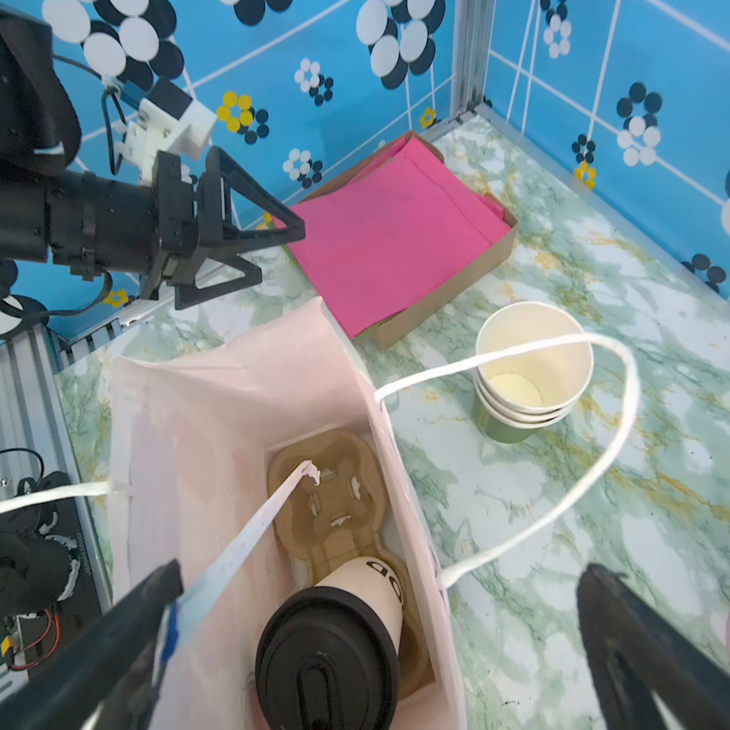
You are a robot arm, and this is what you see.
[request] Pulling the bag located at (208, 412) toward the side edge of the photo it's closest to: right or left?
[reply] left
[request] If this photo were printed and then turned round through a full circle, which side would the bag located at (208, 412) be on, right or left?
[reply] left
